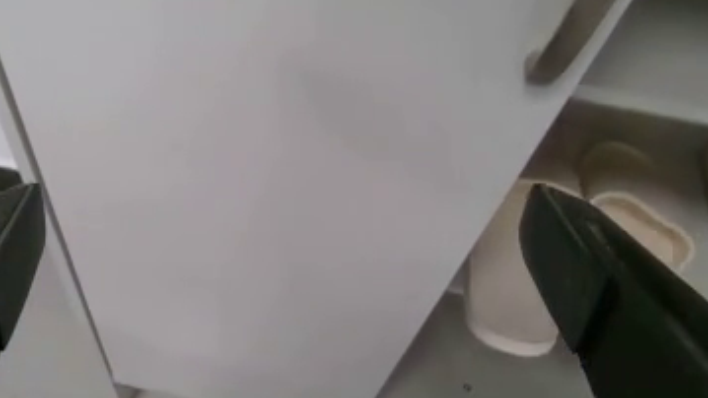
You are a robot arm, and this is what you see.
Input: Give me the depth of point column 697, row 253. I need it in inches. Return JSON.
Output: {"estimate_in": 24.1}
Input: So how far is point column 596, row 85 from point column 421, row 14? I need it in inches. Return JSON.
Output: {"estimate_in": 5.3}
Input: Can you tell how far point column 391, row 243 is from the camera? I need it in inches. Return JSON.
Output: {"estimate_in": 15.3}
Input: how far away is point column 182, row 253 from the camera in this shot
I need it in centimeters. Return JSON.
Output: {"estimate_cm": 42.5}
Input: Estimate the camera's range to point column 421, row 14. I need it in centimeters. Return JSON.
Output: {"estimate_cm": 26.4}
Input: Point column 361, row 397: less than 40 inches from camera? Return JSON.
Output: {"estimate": true}
